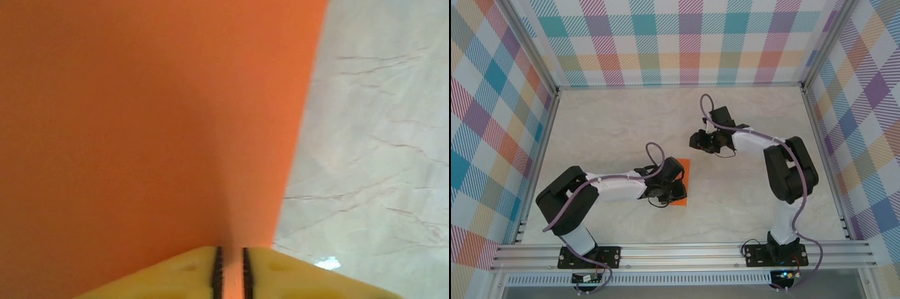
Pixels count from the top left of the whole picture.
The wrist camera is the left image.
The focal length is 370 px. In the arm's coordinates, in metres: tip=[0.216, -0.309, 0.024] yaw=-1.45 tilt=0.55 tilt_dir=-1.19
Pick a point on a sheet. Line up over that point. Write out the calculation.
Sheet: at (124, 88)
Spot straight below the gripper: (219, 250)
Error right in the image ≈ -0.021 m
Error up in the image ≈ 0.047 m
Image right, in the arm's axes = (cos(yaw), sin(yaw)) = (cos(-1.45), sin(-1.45)) = (0.121, -0.993)
Image up, in the arm's axes = (-sin(yaw), cos(yaw)) = (0.993, 0.121)
Move = error right × image right + error up × image up = -0.021 × (0.121, -0.993) + 0.047 × (0.993, 0.121) = (0.044, 0.027) m
Goal = tip + move = (0.216, -0.309) + (0.044, 0.027) = (0.260, -0.282) m
Distance to move = √(0.044² + 0.027²) = 0.052 m
Lined up to begin with (within 0.02 m)? 0.052 ≥ 0.02, so no
